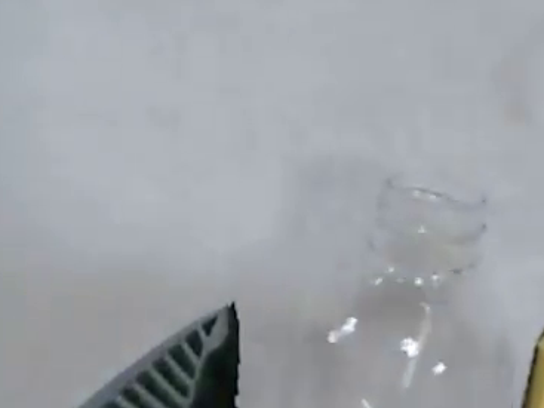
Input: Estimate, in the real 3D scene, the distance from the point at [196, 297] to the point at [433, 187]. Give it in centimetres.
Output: 6.2
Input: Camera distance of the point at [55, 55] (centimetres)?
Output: 15.2
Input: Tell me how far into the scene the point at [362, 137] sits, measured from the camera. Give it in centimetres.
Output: 14.5
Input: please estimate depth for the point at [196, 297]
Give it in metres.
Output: 0.162
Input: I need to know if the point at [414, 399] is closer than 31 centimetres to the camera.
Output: Yes.
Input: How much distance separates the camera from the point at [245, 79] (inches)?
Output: 5.7
